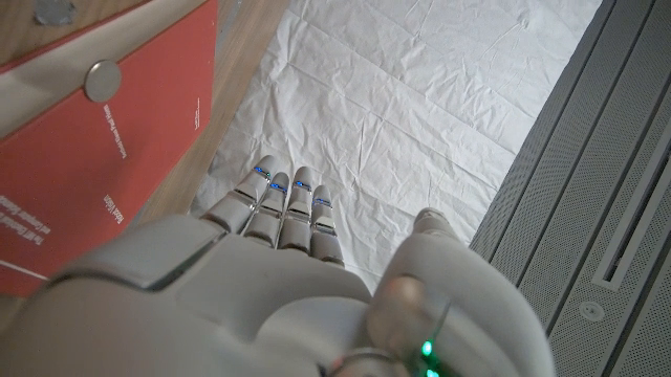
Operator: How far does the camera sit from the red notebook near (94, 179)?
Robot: 166 mm.
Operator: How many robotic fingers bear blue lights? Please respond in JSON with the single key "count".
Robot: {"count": 4}
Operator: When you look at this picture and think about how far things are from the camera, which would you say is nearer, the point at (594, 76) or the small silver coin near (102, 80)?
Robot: The small silver coin near (102, 80).
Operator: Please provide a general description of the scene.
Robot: A pale grey robotic hand with small glowing lights extends over a creased white cloth. A red item with white printed text lies to the left on a wooden surface, and a grey perforated panel stands to the right.
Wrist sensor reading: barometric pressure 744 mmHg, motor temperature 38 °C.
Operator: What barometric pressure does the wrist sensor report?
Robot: The wrist sensor reports a barometric pressure of 744 mmHg.
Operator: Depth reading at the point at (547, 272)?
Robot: 1153 mm.
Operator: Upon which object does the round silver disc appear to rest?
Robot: The round silver disc appears to rest on the red book.
